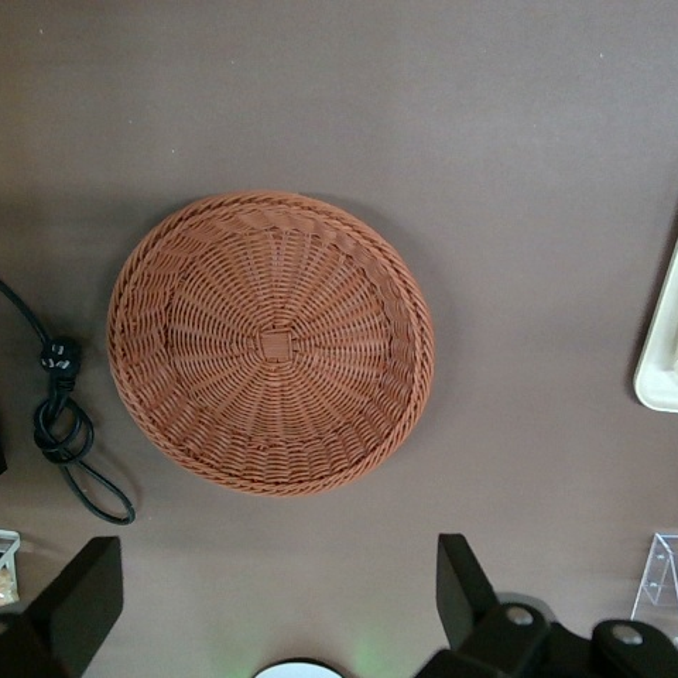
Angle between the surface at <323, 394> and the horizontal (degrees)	1 degree
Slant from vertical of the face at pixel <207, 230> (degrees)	38 degrees
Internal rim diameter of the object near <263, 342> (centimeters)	27 cm
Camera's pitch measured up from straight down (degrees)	21 degrees
